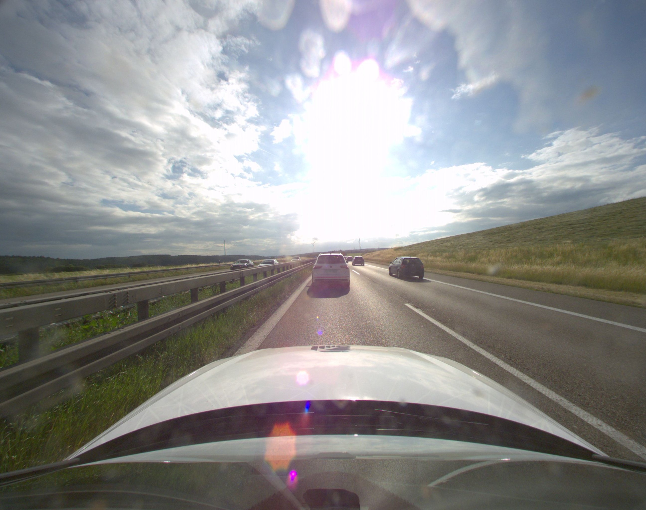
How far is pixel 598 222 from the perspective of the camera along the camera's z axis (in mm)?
44024

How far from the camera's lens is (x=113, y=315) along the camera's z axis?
3.25 m

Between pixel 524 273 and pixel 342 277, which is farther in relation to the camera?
pixel 524 273

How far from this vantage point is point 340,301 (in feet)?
26.2

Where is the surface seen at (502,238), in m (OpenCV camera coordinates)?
(39.21, -3.34, 54.09)

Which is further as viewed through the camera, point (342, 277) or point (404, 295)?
point (342, 277)

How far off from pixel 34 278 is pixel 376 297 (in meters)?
20.1

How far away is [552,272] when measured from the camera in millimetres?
13982

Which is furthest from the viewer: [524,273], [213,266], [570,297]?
[213,266]

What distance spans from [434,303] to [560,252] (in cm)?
2793

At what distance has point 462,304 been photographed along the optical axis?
7.22 meters

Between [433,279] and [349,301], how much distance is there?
908 cm

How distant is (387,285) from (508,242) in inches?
1882

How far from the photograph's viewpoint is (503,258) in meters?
28.4

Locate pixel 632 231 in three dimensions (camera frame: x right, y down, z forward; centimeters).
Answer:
(3687, -264, 2924)

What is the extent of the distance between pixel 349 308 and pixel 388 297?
7.69 ft

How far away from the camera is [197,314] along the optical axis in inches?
165

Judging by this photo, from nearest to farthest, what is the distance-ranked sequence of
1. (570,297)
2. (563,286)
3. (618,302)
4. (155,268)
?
(618,302) < (570,297) < (563,286) < (155,268)

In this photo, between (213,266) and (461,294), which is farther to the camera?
(213,266)

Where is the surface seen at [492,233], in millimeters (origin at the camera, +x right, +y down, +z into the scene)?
(50043, -5975, 73426)

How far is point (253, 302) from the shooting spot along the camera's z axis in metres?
6.63

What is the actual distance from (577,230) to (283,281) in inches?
2071

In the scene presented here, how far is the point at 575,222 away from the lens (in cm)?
5267
